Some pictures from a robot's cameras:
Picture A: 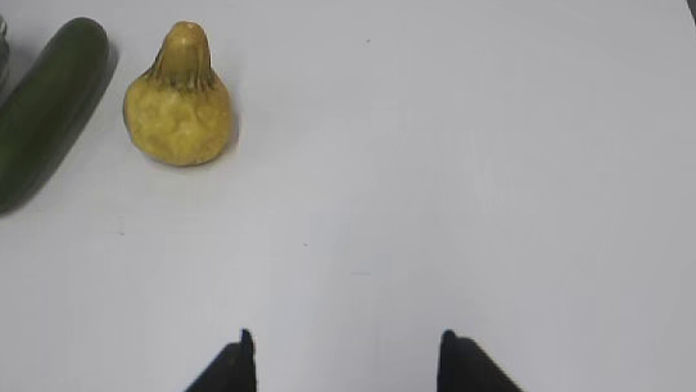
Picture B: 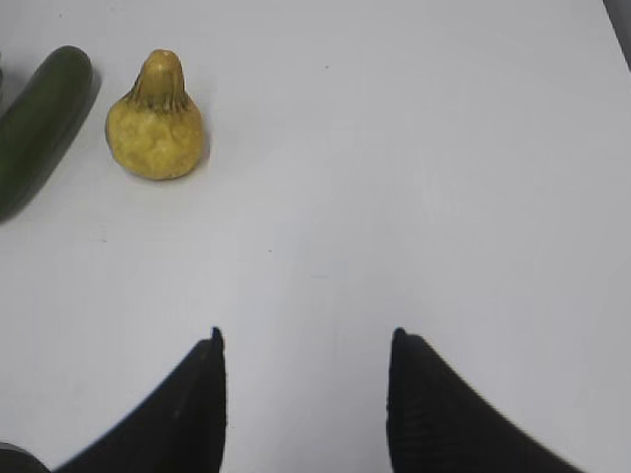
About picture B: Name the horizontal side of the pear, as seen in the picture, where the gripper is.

right

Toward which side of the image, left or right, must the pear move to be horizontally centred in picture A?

right

